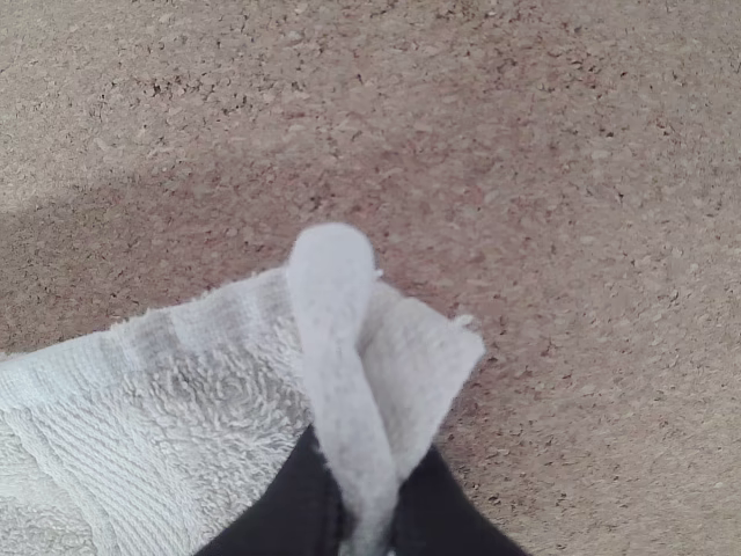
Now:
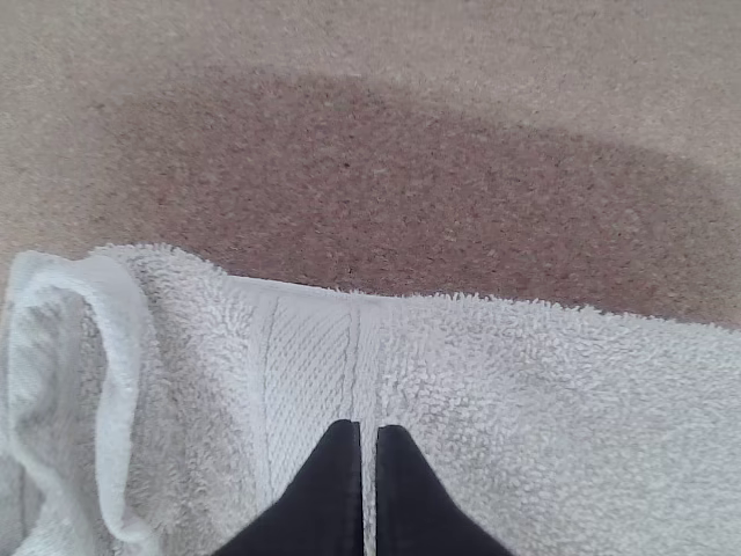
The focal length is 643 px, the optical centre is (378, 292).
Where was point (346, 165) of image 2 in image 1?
out of view
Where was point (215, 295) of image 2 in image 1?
out of view
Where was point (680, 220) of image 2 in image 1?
out of view
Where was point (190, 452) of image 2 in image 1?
out of view
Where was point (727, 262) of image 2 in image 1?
[29, 115]
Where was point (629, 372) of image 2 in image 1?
out of view
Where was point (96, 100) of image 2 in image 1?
out of view
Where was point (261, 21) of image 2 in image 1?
out of view
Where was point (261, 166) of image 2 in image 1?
out of view
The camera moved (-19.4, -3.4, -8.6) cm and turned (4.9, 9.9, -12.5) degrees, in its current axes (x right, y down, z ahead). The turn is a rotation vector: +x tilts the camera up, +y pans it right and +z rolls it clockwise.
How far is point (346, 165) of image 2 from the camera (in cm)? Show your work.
Same point in image 1: out of view, so can't triangulate
Estimated depth ≈ 17.7 cm
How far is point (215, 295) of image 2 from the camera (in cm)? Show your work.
Same point in image 1: out of view, so can't triangulate
Estimated depth ≈ 16.4 cm
